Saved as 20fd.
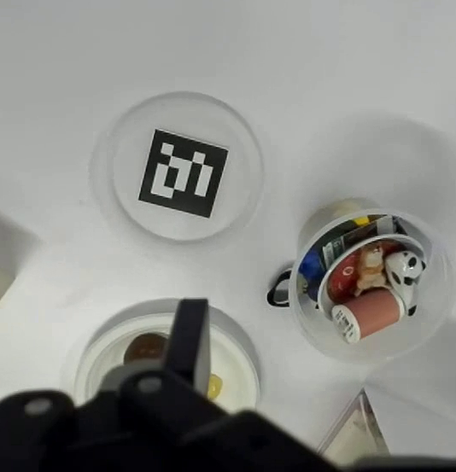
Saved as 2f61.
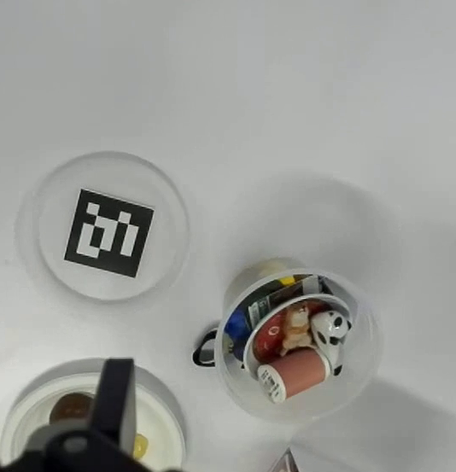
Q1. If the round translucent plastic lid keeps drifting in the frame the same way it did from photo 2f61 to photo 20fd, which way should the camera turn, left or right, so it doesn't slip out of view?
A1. right

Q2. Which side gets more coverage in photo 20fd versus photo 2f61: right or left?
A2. left

